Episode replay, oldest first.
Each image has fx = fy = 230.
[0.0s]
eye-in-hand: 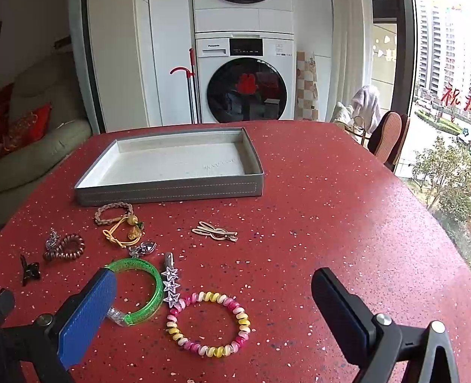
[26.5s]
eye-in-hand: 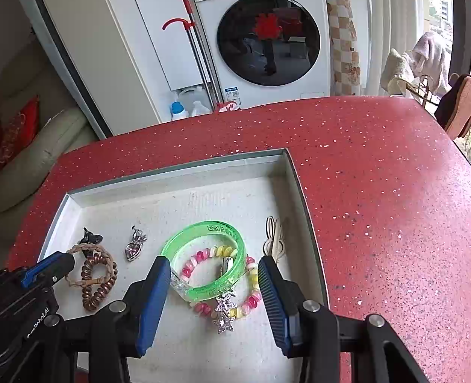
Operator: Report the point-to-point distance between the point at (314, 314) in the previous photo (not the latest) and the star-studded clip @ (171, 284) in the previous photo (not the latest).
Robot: 0.140 meters
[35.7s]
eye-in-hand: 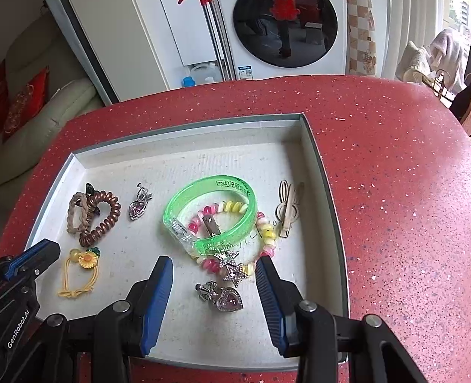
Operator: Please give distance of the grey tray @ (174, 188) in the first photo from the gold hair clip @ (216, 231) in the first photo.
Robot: 0.093 meters
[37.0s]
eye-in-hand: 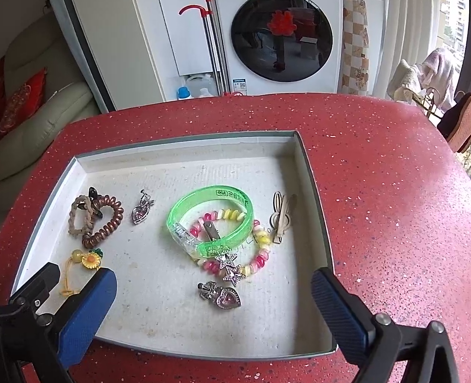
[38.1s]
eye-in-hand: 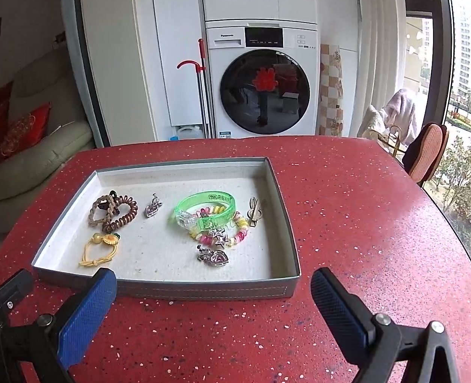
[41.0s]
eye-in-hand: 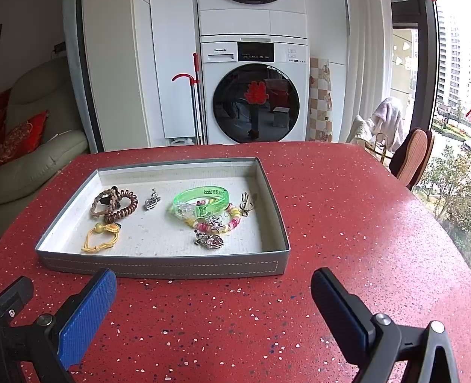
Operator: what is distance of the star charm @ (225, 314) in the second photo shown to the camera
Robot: 0.156 meters
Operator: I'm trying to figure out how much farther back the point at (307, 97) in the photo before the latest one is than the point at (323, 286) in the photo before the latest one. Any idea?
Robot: 1.109 meters
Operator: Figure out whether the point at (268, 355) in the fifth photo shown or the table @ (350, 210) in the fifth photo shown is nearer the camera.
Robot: the point at (268, 355) in the fifth photo shown
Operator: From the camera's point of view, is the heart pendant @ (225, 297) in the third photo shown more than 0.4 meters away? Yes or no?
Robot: no
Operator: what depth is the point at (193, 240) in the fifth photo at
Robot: 0.263 meters
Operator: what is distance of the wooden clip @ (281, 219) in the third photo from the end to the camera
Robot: 0.205 meters
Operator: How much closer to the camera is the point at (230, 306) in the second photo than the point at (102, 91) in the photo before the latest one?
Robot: 0.728 meters
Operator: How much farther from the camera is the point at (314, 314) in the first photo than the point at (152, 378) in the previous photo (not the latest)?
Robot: 0.049 meters
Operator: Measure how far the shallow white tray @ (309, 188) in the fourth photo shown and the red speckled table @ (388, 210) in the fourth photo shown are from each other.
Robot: 0.100 meters
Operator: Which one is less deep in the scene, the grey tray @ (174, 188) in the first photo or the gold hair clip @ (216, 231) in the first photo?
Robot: the gold hair clip
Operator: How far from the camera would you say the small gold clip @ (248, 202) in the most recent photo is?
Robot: 0.331 meters
